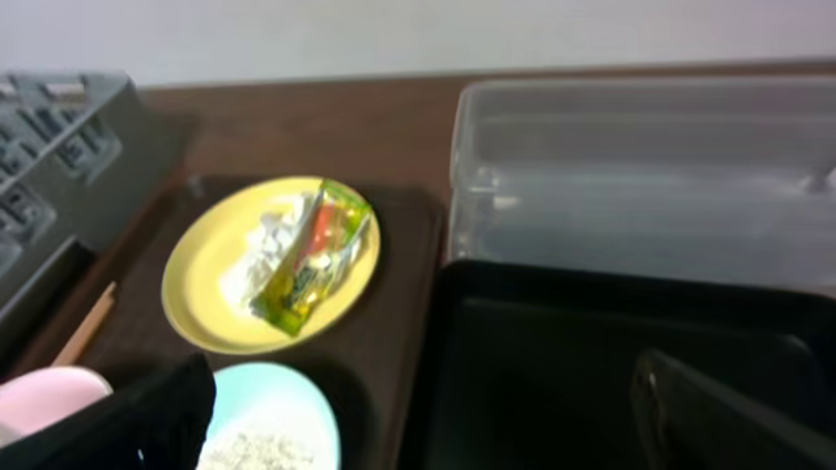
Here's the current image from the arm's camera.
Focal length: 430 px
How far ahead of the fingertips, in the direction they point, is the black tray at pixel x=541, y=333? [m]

0.180m

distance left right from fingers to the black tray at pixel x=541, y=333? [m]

Right: 0.092m

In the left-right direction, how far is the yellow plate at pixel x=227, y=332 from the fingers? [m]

Left: 0.148m

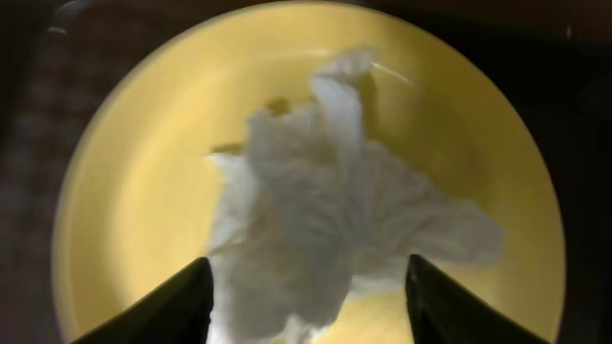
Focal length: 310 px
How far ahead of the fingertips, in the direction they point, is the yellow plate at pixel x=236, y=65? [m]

0.066m

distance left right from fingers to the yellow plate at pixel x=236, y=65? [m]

Left: 0.029m

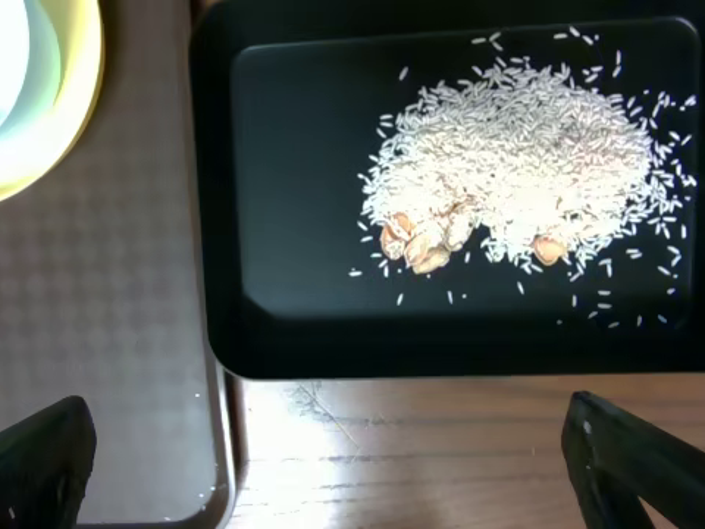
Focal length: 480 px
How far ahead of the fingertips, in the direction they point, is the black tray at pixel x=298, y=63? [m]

0.210m

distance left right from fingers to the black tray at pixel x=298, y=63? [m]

Left: 0.012m

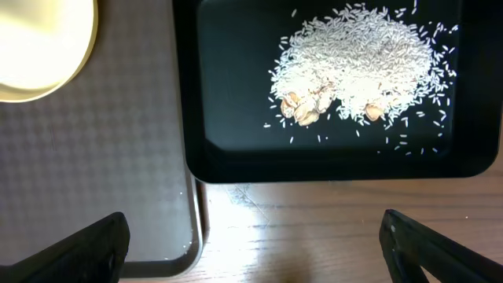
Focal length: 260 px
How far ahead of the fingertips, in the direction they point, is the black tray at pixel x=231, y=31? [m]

0.201m

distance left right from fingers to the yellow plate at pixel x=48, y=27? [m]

Left: 0.209m

